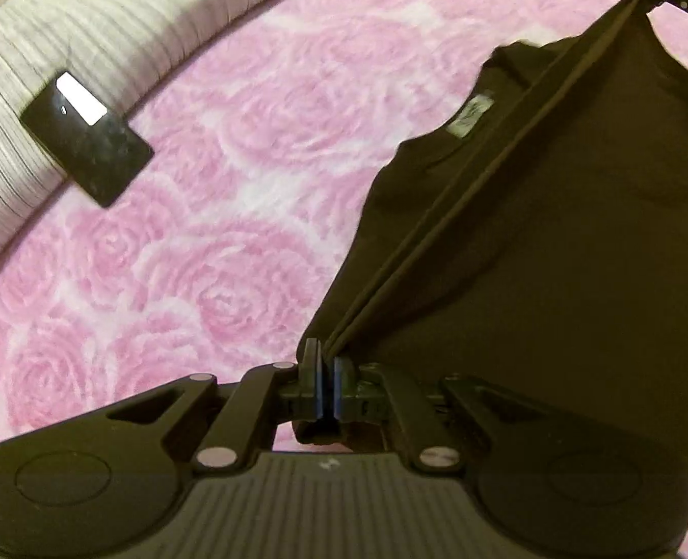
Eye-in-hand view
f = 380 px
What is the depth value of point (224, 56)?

It's 0.341 m away.

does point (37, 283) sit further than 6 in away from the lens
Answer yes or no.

yes

